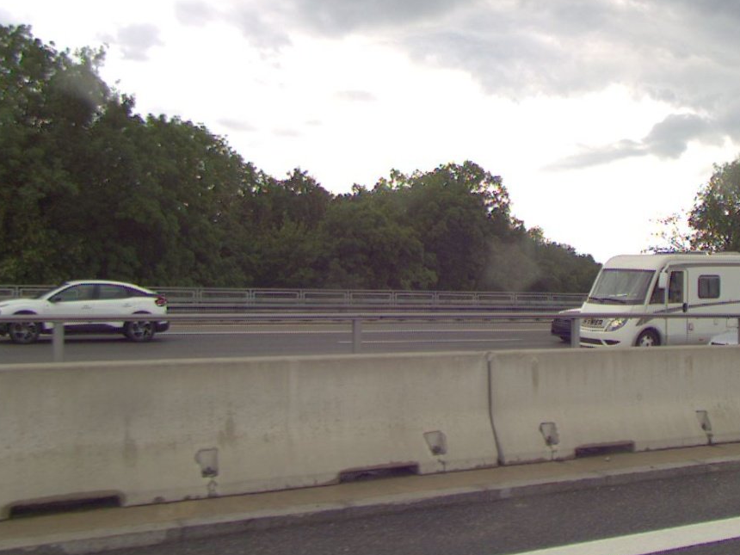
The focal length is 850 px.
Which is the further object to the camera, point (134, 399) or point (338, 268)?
point (338, 268)

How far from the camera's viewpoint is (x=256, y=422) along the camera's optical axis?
5721mm

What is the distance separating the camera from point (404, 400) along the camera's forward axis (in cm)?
616

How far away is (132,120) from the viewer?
51.1 m

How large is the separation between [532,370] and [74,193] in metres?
48.1

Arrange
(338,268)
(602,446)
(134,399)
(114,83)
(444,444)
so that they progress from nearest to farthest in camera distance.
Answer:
(134,399) < (444,444) < (602,446) < (114,83) < (338,268)

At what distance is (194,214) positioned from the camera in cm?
5280

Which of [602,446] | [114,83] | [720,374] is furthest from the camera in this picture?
[114,83]

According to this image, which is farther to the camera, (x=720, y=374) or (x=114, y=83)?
(x=114, y=83)

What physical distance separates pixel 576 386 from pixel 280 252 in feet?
210

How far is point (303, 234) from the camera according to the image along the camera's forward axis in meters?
74.4

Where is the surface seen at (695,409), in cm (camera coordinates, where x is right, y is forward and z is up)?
(290, 731, -113)

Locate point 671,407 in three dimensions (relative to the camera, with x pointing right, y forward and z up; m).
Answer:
(2.61, 7.14, -1.08)

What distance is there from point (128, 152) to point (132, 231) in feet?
37.3

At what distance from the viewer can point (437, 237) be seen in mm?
78178

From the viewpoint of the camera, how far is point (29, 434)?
16.9 ft

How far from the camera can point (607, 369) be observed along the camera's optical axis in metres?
6.98

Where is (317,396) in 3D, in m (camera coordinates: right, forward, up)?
(-0.35, 5.92, -0.79)

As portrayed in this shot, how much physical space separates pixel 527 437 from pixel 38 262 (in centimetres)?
4476

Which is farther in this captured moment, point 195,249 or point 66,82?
point 195,249

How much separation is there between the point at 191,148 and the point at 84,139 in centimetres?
771

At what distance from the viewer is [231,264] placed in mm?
59929

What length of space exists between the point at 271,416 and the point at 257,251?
6502 cm
